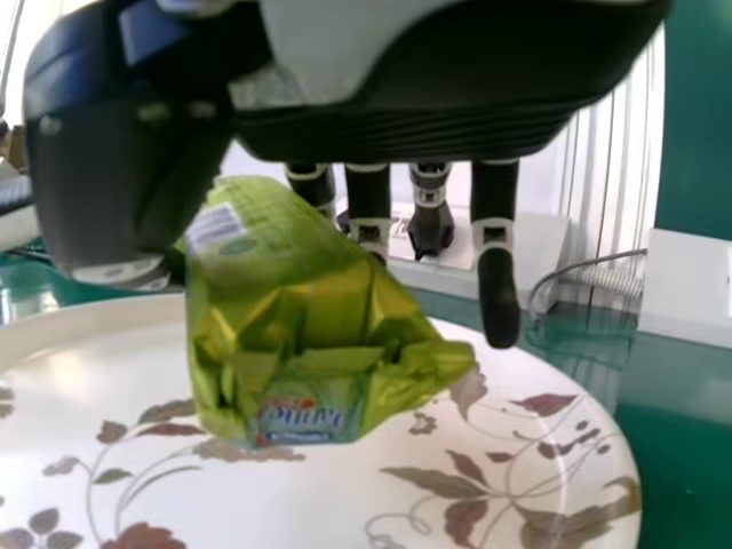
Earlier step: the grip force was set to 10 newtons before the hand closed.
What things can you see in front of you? Robotic hand, green packet, floral plate, white panels, cable
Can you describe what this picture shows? A black and white robotic hand is over a shiny green packet, with a white plate decorated with leaves and flowers beneath it on a green surface.
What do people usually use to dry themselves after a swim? A towel
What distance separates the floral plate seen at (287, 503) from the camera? 11.3 cm.
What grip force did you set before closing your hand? I set the grip force to 10 newtons.
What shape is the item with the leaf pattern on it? It is round.
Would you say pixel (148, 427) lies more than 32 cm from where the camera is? No.
